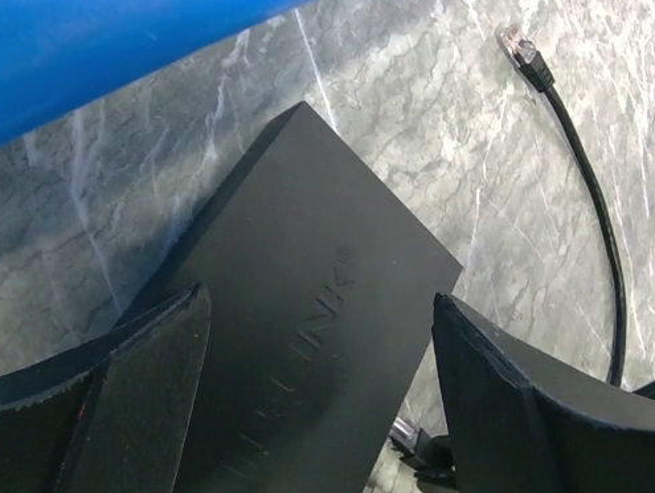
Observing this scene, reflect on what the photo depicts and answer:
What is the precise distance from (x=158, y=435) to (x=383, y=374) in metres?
0.098

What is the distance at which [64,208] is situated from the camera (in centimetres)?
16.1

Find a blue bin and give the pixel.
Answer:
(117, 13)

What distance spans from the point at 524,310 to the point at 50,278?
0.233 meters

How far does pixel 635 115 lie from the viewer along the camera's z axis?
39.1cm

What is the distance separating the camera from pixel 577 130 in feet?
1.110

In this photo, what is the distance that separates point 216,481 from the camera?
0.504ft

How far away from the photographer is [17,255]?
15.3cm

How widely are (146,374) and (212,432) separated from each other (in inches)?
2.27

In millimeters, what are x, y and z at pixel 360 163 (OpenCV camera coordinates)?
(13, -32, 199)

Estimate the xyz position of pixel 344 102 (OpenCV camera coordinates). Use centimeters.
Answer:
(0.8, -6.3, 22.8)

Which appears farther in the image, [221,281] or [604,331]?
[604,331]

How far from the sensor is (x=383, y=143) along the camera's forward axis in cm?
23.8

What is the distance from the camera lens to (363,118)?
0.765 ft

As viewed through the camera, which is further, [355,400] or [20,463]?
[355,400]

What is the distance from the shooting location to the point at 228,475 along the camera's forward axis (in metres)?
0.156

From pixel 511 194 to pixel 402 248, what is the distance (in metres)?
0.117

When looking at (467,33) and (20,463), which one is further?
(467,33)
